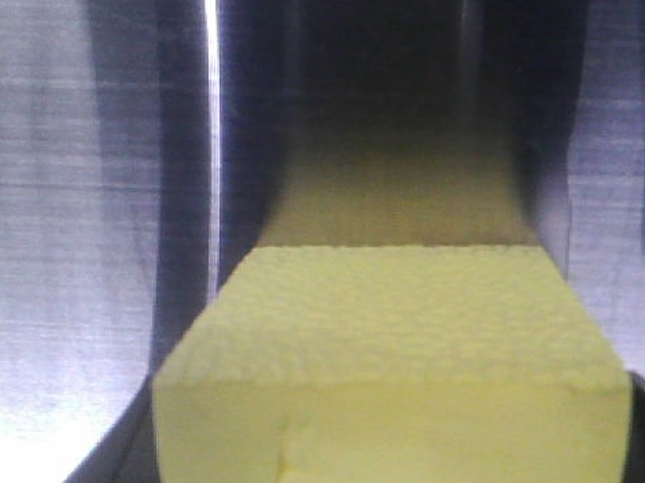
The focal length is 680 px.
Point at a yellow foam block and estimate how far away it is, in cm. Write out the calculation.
Location: (386, 417)
Edge pixels: (155, 417), (627, 417)
Apparent size = 627 − 155 = 472 px
Actual size ≈ 5.0 cm
Distance = focal length × actual size / apparent size = 680 × 5.0 / 472 = 7.2 cm
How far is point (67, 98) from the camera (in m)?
0.134
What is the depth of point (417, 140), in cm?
13.4
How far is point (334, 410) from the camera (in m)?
0.076
